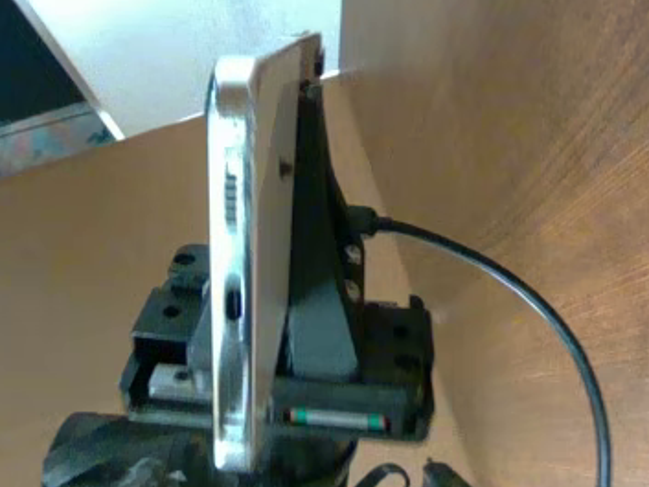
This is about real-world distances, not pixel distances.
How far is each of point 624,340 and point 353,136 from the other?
0.640 m

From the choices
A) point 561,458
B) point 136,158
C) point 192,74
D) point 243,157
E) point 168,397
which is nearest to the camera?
point 243,157

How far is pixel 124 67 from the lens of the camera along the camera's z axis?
0.808 metres

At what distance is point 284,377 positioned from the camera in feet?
0.588

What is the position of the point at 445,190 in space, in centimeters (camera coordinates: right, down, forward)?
(11.8, -5.1, 59.2)

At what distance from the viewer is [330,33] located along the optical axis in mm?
867

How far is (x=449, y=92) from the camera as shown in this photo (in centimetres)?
51.3

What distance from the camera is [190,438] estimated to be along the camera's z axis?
0.806ft

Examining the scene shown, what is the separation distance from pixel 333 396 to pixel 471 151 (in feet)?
1.185

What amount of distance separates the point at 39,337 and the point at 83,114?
368 mm

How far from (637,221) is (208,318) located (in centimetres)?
23.2

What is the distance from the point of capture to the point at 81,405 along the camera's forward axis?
0.839 m

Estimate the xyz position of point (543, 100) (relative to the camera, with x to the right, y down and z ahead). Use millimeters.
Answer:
(130, -85, 364)

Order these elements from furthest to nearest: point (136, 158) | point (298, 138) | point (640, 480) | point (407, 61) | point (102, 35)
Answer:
point (136, 158) > point (102, 35) > point (407, 61) > point (640, 480) > point (298, 138)

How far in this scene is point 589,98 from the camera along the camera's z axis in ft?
1.040

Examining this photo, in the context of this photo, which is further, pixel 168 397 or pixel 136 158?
pixel 136 158

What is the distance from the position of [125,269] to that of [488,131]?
2.031 ft

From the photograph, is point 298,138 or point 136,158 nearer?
point 298,138

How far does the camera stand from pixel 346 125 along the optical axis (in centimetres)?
93.7

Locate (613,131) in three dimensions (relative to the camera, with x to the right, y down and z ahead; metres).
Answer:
(0.143, -0.055, 0.305)

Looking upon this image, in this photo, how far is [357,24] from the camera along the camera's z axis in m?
0.771

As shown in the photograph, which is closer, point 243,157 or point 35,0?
point 243,157

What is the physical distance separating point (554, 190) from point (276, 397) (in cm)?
26.5
